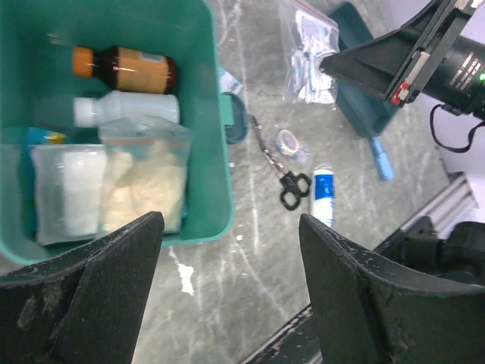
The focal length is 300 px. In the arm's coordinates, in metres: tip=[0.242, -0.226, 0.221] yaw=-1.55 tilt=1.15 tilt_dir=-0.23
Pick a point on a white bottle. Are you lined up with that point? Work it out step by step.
White bottle: at (129, 108)
Going straight down, the gripper lands at: (153, 235)
Gap right in the image ≈ -0.042 m
Gap up in the image ≈ 0.121 m
Image right, in the arm's axes = (cos(yaw), sin(yaw)) = (cos(-1.55), sin(-1.55)) = (0.021, -1.000)
Image up, in the arm's axes = (-sin(yaw), cos(yaw)) = (1.000, 0.021)
Move = gap right · image right + gap up · image up = -0.042 · (0.021, -1.000) + 0.121 · (1.000, 0.021) = (0.120, 0.045) m
Goal = tip + move = (0.242, -0.226) + (0.120, 0.045) = (0.362, -0.181) m
Distance to move = √(0.120² + 0.045²) = 0.128 m
Lined up (within 0.02 m)? 0.128 ≥ 0.02, so no
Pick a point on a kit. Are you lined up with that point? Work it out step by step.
Kit: at (218, 91)
Going straight down, the gripper lands at: (153, 235)
Gap right in the image ≈ 0.019 m
Gap up in the image ≈ 0.119 m
Image right, in the arm's axes = (cos(yaw), sin(yaw)) = (cos(-1.55), sin(-1.55)) = (0.021, -1.000)
Image up, in the arm's axes = (-sin(yaw), cos(yaw)) = (1.000, 0.021)
Move = gap right · image right + gap up · image up = 0.019 · (0.021, -1.000) + 0.119 · (1.000, 0.021) = (0.119, -0.017) m
Goal = tip + move = (0.242, -0.226) + (0.119, -0.017) = (0.361, -0.243) m
Distance to move = √(0.119² + (-0.017)²) = 0.120 m
Lined up (within 0.02 m)? 0.120 ≥ 0.02, so no
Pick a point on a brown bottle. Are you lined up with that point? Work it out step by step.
Brown bottle: at (125, 67)
Going straight down, the gripper lands at: (153, 235)
Gap right in the image ≈ -0.051 m
Gap up in the image ≈ 0.164 m
Image right, in the arm's axes = (cos(yaw), sin(yaw)) = (cos(-1.55), sin(-1.55)) = (0.021, -1.000)
Image up, in the arm's axes = (-sin(yaw), cos(yaw)) = (1.000, 0.021)
Move = gap right · image right + gap up · image up = -0.051 · (0.021, -1.000) + 0.164 · (1.000, 0.021) = (0.163, 0.054) m
Goal = tip + move = (0.242, -0.226) + (0.163, 0.054) = (0.405, -0.172) m
Distance to move = √(0.163² + 0.054²) = 0.172 m
Lined up (within 0.02 m)? 0.172 ≥ 0.02, so no
